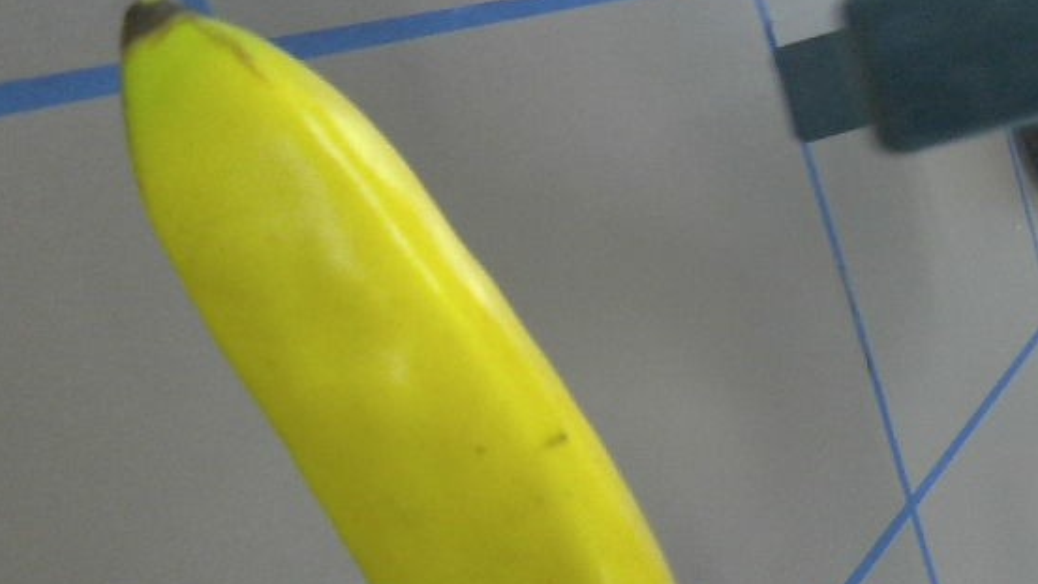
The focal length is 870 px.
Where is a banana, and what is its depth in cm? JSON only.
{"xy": [494, 528], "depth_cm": 11.1}
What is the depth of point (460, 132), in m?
0.38
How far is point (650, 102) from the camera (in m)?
0.46
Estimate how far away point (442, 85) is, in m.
0.37
